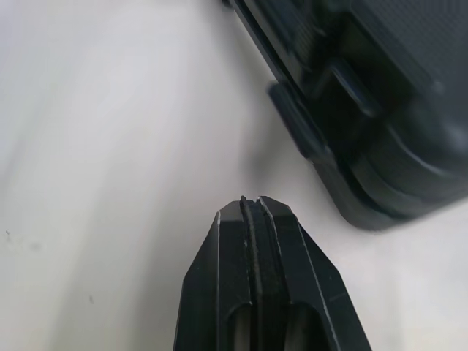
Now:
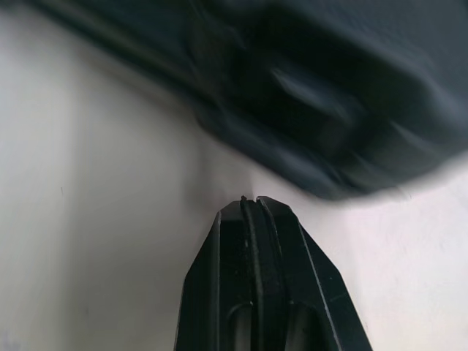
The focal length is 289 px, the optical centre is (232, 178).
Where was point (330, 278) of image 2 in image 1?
on the gripper
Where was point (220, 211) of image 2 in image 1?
on the gripper
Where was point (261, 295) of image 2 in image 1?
on the gripper
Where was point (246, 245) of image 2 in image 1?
on the gripper
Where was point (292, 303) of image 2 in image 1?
on the gripper
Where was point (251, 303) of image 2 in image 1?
on the gripper
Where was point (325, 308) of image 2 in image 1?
on the gripper
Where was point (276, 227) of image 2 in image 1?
on the gripper
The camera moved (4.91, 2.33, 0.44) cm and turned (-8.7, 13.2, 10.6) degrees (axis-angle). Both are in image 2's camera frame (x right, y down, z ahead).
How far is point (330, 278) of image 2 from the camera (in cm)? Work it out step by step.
Match in image 1: it moves with the camera, so can't triangulate
Depth ≈ 6.1 cm
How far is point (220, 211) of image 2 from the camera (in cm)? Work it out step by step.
Match in image 1: it moves with the camera, so can't triangulate
Depth ≈ 7.3 cm
